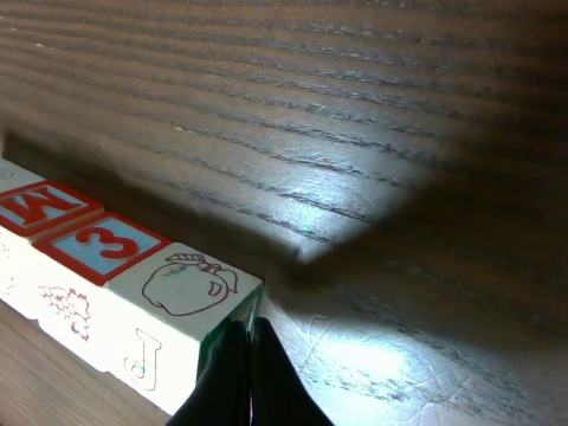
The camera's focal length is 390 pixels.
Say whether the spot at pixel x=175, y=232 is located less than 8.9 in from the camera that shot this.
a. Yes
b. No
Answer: a
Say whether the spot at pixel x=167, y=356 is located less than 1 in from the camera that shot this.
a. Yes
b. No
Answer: b
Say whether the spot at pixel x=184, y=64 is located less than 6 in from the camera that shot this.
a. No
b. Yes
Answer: b
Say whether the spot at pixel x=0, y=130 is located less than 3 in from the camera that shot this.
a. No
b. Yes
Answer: a
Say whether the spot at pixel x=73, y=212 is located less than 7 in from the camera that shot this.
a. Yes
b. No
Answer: a
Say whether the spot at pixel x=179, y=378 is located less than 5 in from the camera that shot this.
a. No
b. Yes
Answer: b
